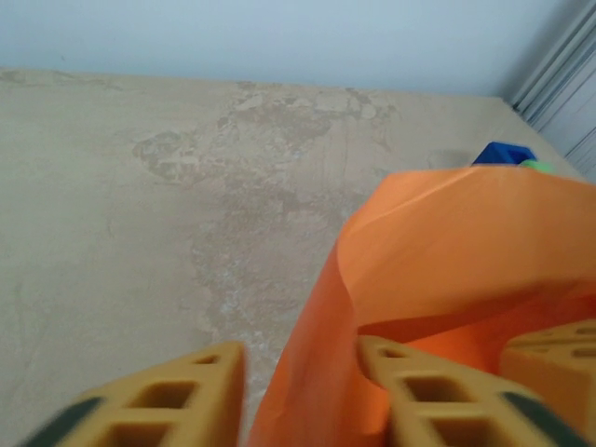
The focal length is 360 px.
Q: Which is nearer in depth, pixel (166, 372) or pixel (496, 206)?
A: Between pixel (166, 372) and pixel (496, 206), the one closer to the camera is pixel (166, 372).
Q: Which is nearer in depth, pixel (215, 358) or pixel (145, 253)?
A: Between pixel (215, 358) and pixel (145, 253), the one closer to the camera is pixel (215, 358).
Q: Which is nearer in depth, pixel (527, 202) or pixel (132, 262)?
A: Between pixel (527, 202) and pixel (132, 262), the one closer to the camera is pixel (527, 202).
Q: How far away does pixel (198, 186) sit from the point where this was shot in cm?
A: In this image, the depth of pixel (198, 186) is roughly 35.9cm.
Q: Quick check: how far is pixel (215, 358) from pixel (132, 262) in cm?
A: The distance of pixel (215, 358) from pixel (132, 262) is about 23.8cm.
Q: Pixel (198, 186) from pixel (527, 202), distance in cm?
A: The distance of pixel (198, 186) from pixel (527, 202) is about 29.4cm.
